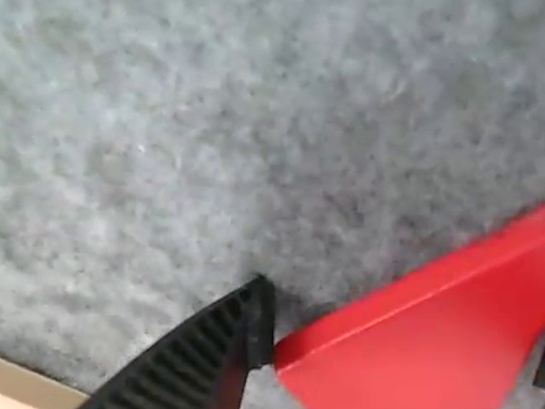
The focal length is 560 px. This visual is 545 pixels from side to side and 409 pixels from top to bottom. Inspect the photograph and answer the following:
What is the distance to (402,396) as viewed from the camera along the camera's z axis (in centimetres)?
12.8

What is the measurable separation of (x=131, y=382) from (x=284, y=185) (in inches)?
1.86

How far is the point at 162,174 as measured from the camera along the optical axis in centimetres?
11.8

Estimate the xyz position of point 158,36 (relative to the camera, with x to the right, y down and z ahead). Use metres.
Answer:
(-0.021, -0.031, 0.105)

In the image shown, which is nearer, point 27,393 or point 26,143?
point 26,143

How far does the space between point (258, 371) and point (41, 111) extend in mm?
80

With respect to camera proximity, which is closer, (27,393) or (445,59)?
(445,59)

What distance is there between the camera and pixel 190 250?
126 millimetres

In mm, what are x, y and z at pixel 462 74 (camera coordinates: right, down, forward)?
(35, -24, 100)

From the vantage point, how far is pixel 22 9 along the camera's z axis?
4.13 inches

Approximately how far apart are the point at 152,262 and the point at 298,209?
0.120 feet

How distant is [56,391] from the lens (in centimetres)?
14.5

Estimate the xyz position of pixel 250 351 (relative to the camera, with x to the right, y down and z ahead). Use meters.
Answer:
(-0.005, 0.031, 0.116)

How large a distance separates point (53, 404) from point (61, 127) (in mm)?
72

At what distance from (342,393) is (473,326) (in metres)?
0.033

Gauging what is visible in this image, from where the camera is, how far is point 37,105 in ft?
0.371

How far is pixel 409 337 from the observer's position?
12.1cm

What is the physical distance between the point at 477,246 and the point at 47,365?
11.0 centimetres

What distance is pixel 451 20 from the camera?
9.6cm

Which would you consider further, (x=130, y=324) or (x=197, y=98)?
(x=130, y=324)

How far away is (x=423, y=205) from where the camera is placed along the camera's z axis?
11.4 cm
